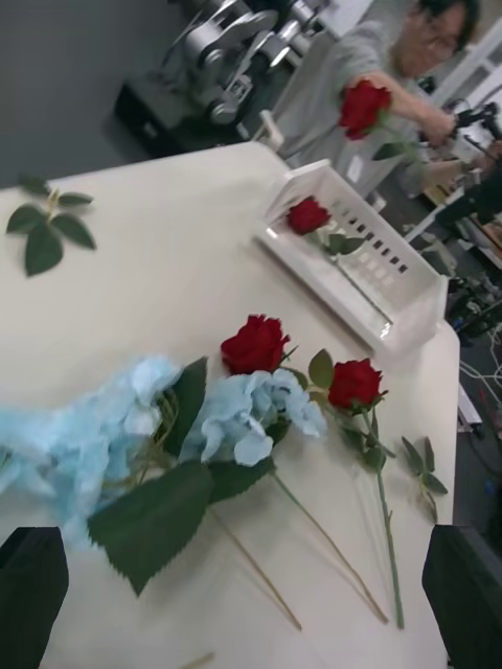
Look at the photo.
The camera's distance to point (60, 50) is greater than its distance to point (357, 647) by 1.901m.
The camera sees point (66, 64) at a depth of 2.244m.
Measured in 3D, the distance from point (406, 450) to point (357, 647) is 0.301m.
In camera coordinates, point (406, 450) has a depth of 0.629m.
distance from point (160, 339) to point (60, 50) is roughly 2.614m
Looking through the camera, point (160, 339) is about 0.478m away.
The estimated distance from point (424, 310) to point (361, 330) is 0.154m.
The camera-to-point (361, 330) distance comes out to 0.711m.
